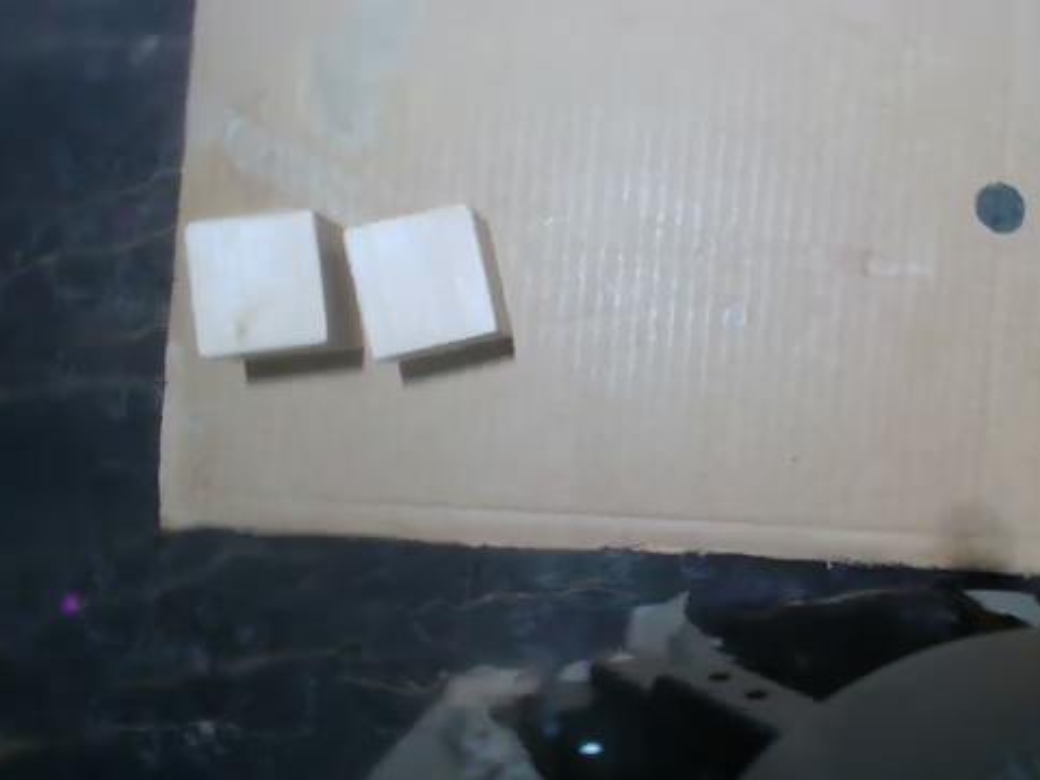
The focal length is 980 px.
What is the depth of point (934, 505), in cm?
42.4
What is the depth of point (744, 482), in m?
0.422
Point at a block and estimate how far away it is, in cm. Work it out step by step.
Pixel: (265, 261)
Edges: (264, 214), (279, 354)
Apparent span = √((279 - 264)² + (354 - 214)²) = 141 px
Physical span ≈ 5.8 cm
Depth = focal length × physical span / apparent span = 980 × 5.8 / 141 = 40.3 cm
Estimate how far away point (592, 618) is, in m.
0.422
